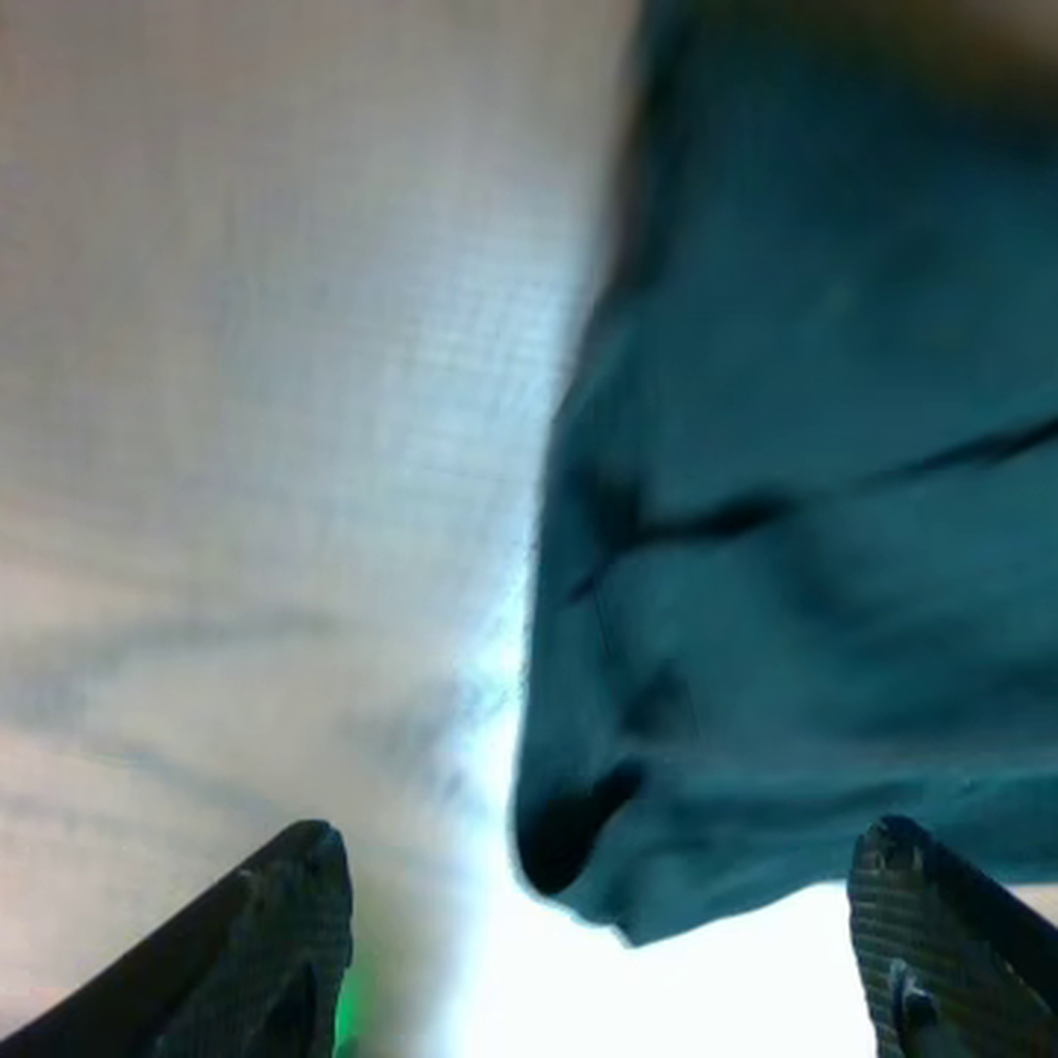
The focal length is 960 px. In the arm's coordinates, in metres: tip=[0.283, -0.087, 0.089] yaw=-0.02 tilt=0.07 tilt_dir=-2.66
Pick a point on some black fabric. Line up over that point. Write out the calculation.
Black fabric: pixel (1041, 504)
Going straight down, the gripper lands at: (630, 460)
Gap right in the picture ~ 0.079 m
Gap up in the picture ~ -0.005 m
Picture right, in the arm's axes = (cos(yaw), sin(yaw)) = (cos(-0.02), sin(-0.02)) = (1.000, -0.020)
Picture up, in the arm's axes = (-sin(yaw), cos(yaw)) = (0.020, 1.000)
Move = gap right * picture right + gap up * picture up = 0.079 * (1.000, -0.020) + (-0.005) * (0.020, 1.000) = (0.079, -0.007) m
Goal = tip + move = (0.283, -0.087) + (0.079, -0.007) = (0.362, -0.094) m
Distance to move = sqrt(0.079**2 + (-0.007)**2) = 0.079 m
Lined up to begin with (within 0.02 m)? 0.079 >= 0.02, so no
